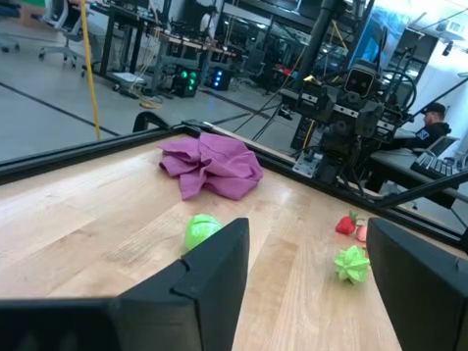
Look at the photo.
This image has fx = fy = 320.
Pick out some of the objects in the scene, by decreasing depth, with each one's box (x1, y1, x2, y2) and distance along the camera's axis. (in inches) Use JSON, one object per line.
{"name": "office chair", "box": [243, 48, 265, 76], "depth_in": 174.8}
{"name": "black computer tower", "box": [205, 68, 234, 91], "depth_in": 173.4}
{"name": "black computer tower", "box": [171, 65, 200, 98], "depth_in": 156.3}
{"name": "red strawberry", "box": [356, 226, 367, 242], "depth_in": 23.0}
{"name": "red strawberry", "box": [336, 212, 357, 235], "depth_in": 22.9}
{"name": "purple cloth", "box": [159, 133, 263, 200], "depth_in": 21.3}
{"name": "green spiky toy", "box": [335, 245, 370, 284], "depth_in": 16.9}
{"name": "green ball", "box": [184, 214, 222, 251], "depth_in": 14.3}

